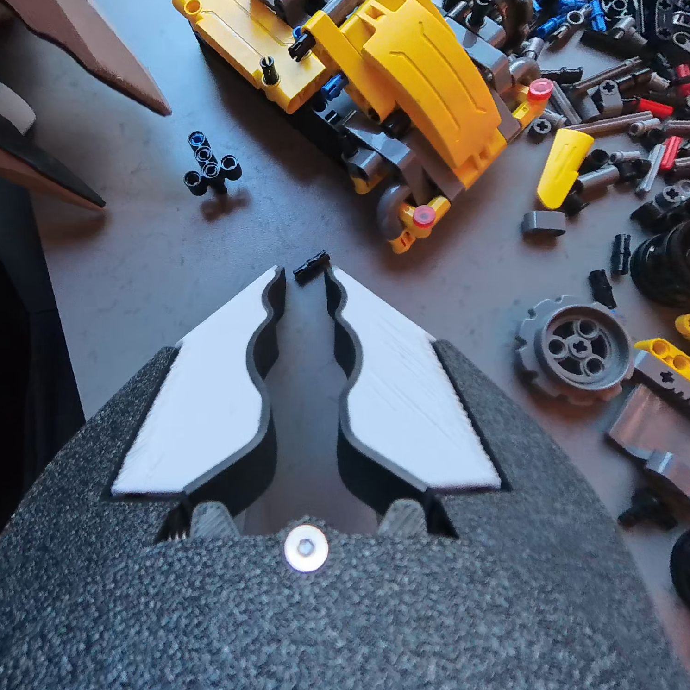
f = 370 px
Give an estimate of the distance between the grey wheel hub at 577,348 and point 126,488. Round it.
Roughly 6 inches in a straight line.
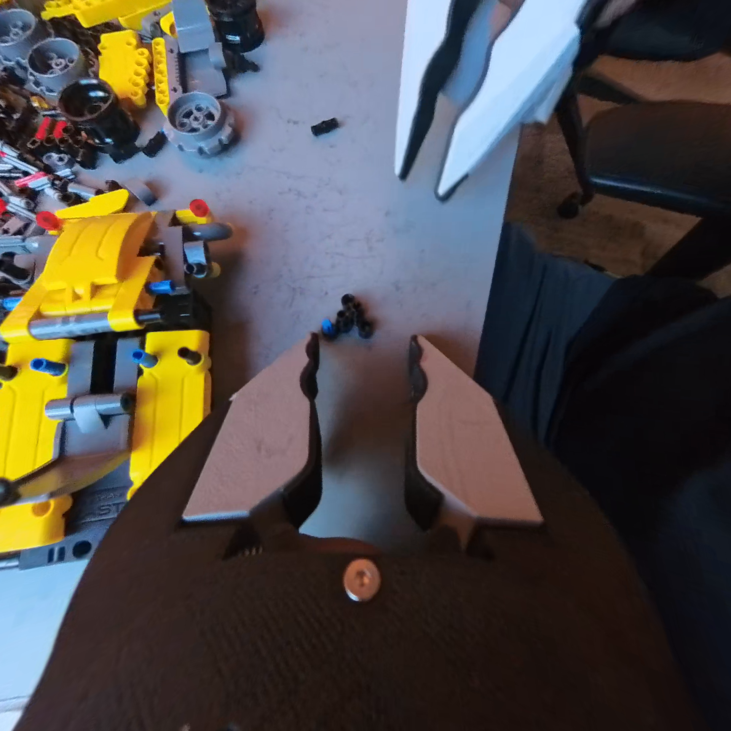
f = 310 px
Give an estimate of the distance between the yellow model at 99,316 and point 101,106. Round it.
Roughly 6 inches in a straight line.
